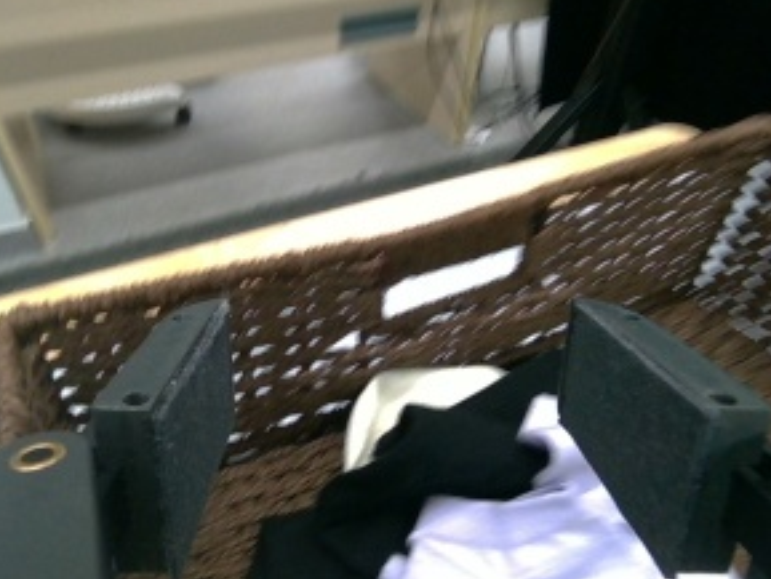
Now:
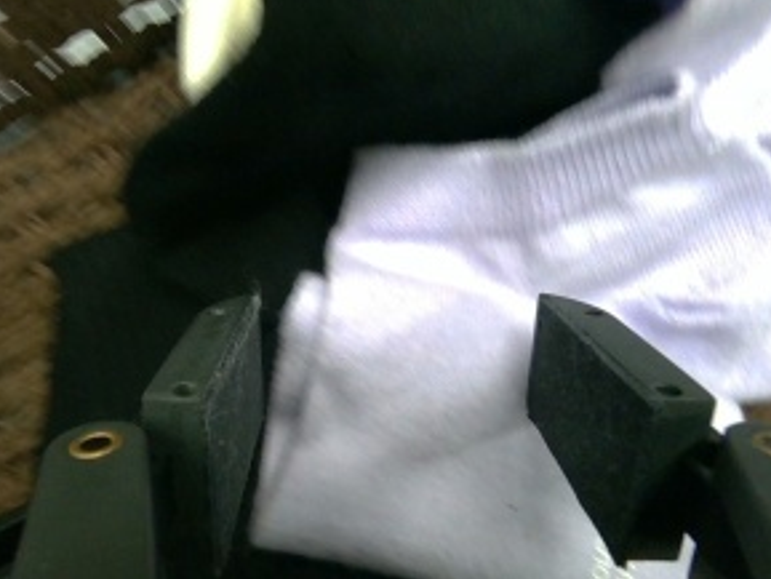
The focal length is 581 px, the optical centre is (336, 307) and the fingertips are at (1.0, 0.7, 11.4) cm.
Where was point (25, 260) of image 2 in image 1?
[242, 523]
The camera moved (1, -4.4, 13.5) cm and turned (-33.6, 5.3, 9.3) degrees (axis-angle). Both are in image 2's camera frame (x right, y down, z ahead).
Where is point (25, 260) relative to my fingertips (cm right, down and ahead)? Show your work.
In image 1: (242, 523)
Lens distortion: small
Corrected for the turn = (242, 523) rotated by (33.6, -5.3, -9.3) degrees = (198, 189)
Parallax in x = 198 - 25 = 173 px
Pixels from centre = 198 - 336 = -138 px
Depth = (focal length * move right - pixels from centre * move ahead) / parallax = (581 * 1 - (-138) * 13.5) / 173 = (581 - (-1863)) / 173 = 2444 / 173 = 14.1 cm
Right of the camera = (x - centre x) * depth / focal length = (25 - 336) * 14.1 / 581 = -7.5 cm
Down from the camera = (y - centre y) * depth / focal length = (260 - 307) * 14.1 / 581 = -1.1 cm
From the fingertips = (right, down, depth) - fingertips = (-7.5, -1.1, 14.1) - (1.0, 0.7, 11.4) = (-8.5, -1.8, 2.7) cm
Is that point where the fingertips would close? no
